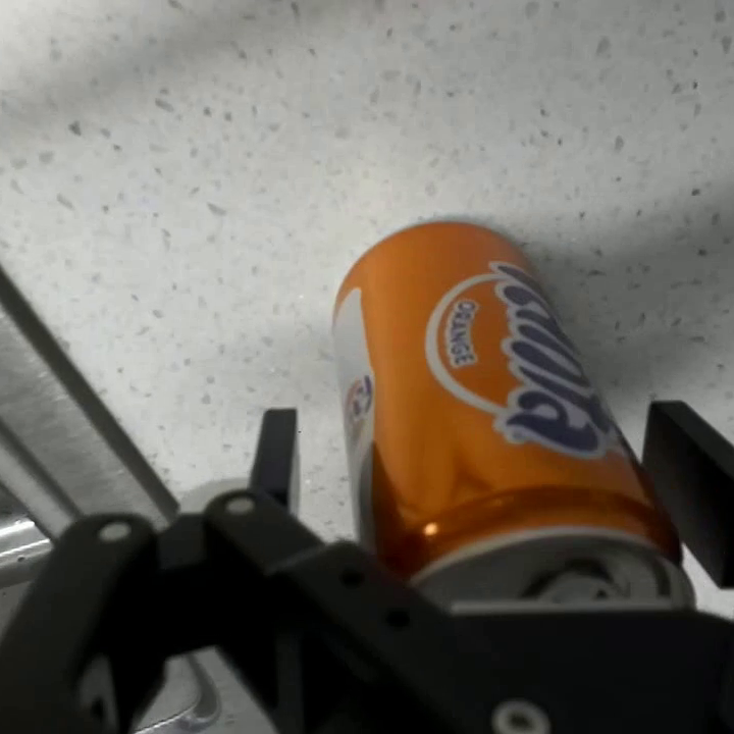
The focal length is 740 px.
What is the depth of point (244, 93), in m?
0.171
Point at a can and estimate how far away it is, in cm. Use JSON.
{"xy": [507, 508], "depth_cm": 11.8}
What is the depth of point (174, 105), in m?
0.172
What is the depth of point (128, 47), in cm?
16.3
